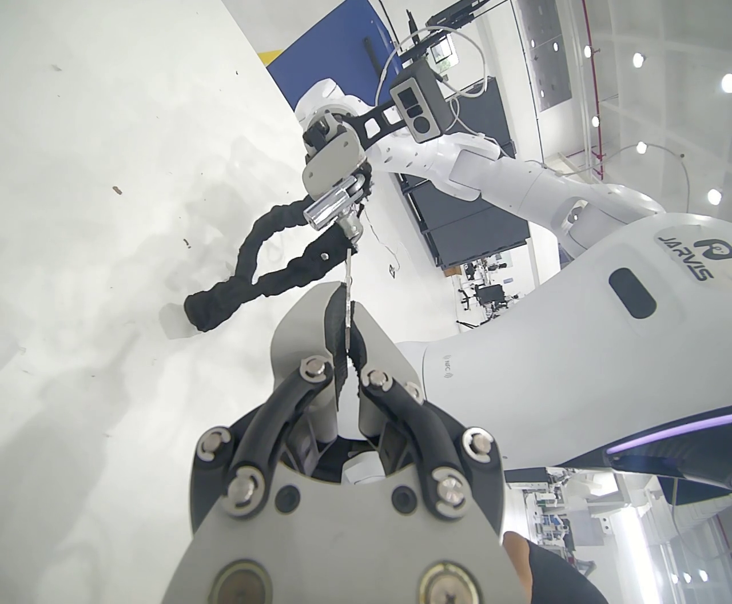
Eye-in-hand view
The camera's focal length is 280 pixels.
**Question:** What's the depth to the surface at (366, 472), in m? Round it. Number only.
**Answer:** 0.47

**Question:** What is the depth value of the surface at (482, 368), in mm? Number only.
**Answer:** 371

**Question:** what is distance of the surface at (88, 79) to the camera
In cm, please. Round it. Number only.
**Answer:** 26

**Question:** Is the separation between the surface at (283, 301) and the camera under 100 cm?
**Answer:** Yes

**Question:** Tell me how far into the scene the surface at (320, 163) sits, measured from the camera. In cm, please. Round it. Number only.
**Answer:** 24

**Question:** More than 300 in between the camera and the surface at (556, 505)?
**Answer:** No

